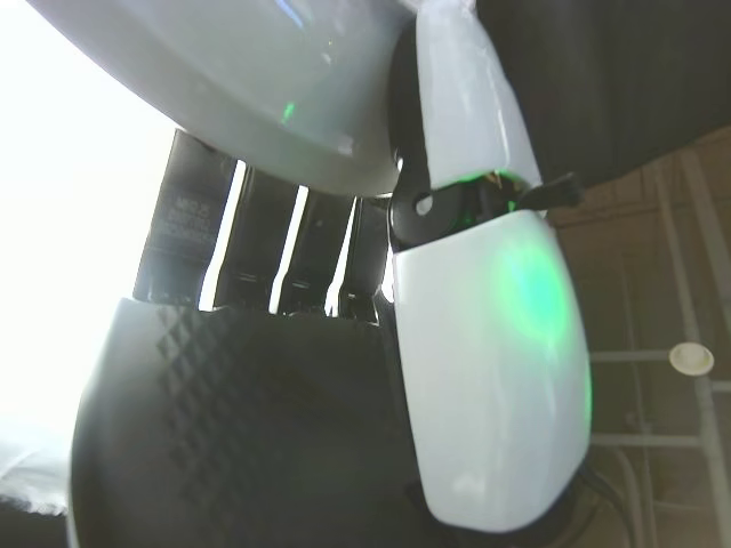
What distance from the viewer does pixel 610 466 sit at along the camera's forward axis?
1844 mm

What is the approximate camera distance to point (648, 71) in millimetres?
748

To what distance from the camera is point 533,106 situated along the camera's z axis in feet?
2.696
